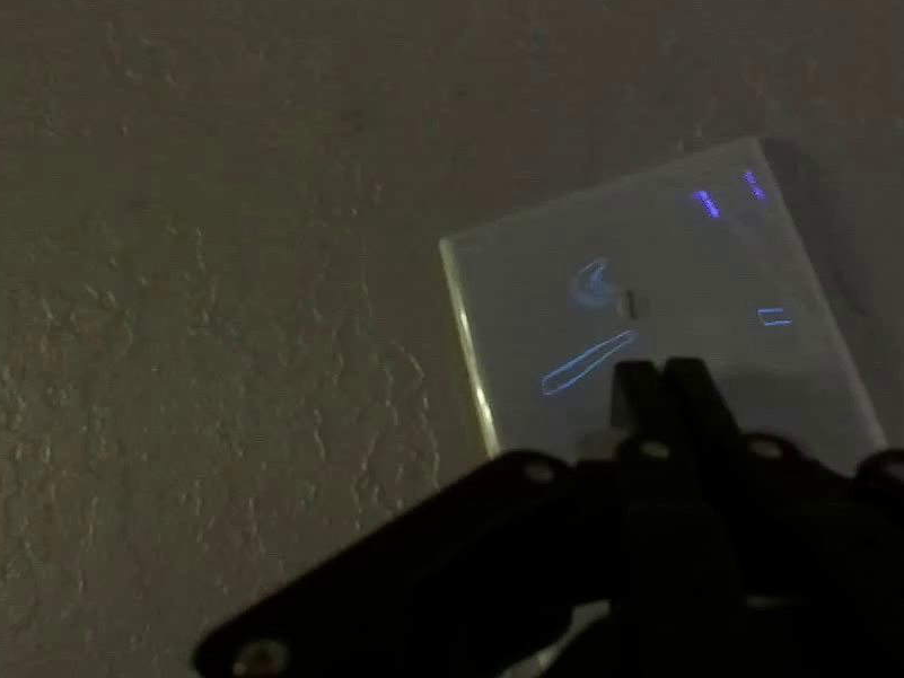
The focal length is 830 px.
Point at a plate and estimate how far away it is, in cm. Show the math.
Position in the image: (694, 276)
Edge pixels: (476, 403), (857, 284)
Apparent size = sqrt((857 - 476)^2 + (403 - 284)^2) = 399 px
True size ≈ 8.8 cm
Distance = focal length * true size / apparent size = 830 * 8.8 / 399 = 18.3 cm
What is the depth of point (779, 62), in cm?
20.1
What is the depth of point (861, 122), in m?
0.192
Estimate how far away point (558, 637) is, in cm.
12.4
